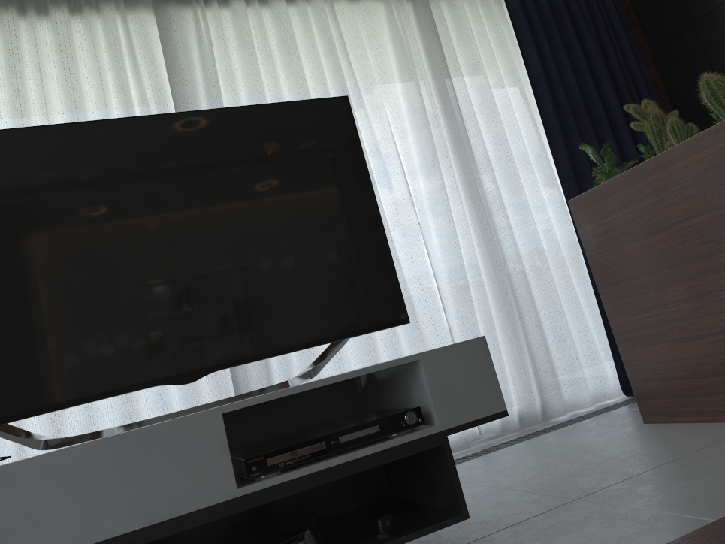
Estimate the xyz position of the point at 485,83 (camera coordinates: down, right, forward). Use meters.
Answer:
(-1.09, 0.71, 3.76)

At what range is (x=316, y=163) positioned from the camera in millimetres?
1885

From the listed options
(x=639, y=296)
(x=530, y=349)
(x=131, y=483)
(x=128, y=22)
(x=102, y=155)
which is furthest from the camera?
(x=530, y=349)

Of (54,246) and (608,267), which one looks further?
(608,267)

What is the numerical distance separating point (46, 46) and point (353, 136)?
1995mm

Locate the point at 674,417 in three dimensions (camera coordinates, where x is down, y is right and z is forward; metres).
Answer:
(0.55, 1.20, 2.61)

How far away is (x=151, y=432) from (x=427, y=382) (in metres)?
0.64

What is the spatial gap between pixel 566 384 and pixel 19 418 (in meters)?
2.77

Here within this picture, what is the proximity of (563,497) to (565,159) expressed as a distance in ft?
7.46

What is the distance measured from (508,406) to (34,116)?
2.66 meters

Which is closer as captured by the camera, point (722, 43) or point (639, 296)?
point (639, 296)

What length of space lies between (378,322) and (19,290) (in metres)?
0.90

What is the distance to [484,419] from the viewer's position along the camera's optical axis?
5.44ft

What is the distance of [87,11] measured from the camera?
3.13m

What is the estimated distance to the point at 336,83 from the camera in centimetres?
348

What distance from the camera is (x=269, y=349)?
173 centimetres

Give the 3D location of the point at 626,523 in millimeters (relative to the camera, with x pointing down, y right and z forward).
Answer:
(592, 627, 1637)

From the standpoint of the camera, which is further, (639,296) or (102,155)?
(639,296)

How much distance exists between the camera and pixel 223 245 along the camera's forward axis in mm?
1747

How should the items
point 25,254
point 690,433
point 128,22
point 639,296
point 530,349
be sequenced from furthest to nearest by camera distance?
point 530,349 → point 128,22 → point 639,296 → point 690,433 → point 25,254

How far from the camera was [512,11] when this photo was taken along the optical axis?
12.9ft

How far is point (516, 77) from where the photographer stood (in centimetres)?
384

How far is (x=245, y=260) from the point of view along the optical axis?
1758 mm
